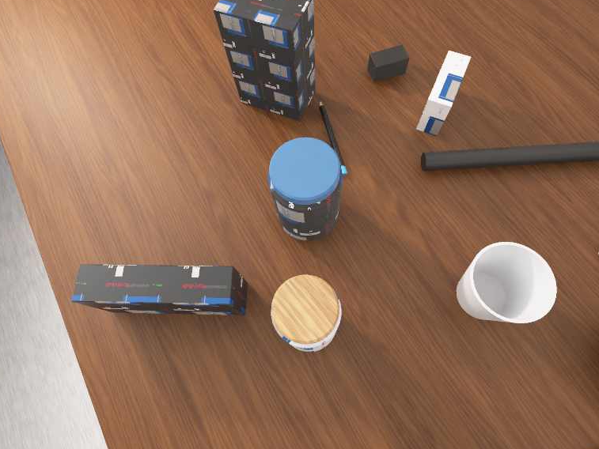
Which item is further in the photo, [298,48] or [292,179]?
[298,48]

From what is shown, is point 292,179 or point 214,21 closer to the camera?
point 292,179

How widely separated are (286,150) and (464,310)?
0.916 feet

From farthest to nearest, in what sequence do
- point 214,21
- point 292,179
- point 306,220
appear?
point 214,21
point 306,220
point 292,179

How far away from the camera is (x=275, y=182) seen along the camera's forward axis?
1.252 feet

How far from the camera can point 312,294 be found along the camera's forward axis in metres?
0.338

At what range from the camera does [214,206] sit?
1.690 feet

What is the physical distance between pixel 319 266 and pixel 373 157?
0.174 m

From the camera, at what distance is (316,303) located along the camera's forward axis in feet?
1.097

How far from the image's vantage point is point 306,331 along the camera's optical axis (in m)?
0.326

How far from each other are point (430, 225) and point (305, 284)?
22.7 centimetres

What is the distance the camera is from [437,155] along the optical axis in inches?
19.55

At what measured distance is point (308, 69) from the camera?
1.658 feet

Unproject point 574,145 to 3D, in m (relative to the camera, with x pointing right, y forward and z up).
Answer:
(0.355, 0.493, 0.103)

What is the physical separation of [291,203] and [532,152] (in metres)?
0.333

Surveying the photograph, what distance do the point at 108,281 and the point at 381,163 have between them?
1.213ft

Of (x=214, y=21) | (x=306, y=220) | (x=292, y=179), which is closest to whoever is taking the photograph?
(x=292, y=179)

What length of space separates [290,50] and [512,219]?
0.348 metres

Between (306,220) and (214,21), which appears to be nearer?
(306,220)

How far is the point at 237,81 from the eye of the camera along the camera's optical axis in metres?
0.527

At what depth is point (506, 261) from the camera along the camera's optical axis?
422 mm

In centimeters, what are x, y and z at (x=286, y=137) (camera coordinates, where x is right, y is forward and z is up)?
(-2.0, 54.8, 12.6)

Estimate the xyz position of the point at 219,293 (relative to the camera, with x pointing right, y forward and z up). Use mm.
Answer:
(-82, 385, -71)
